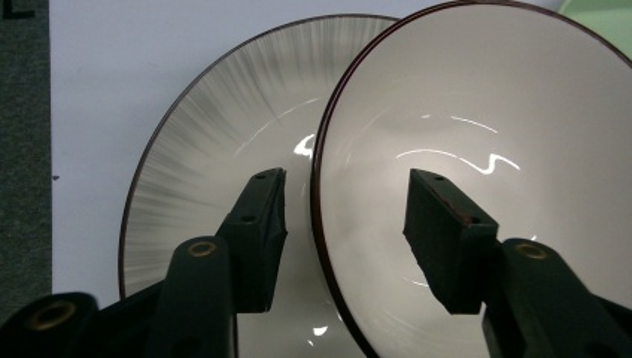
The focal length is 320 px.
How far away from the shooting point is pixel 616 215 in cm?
14.3

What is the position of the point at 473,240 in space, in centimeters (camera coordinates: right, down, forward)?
(3.4, 1.3, 6.9)

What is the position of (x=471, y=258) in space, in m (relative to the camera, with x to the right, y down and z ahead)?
(0.034, 0.017, 0.071)

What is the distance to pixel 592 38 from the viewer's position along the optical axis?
125 millimetres

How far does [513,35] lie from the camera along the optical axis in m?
0.131

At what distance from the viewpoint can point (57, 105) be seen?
0.653 ft

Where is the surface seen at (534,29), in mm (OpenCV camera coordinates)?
(87, -60, 128)

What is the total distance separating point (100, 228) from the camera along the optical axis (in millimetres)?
193

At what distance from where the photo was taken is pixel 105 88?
0.205m

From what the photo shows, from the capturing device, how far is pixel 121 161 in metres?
0.201

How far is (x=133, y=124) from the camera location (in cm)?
20.5

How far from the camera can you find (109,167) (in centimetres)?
19.9
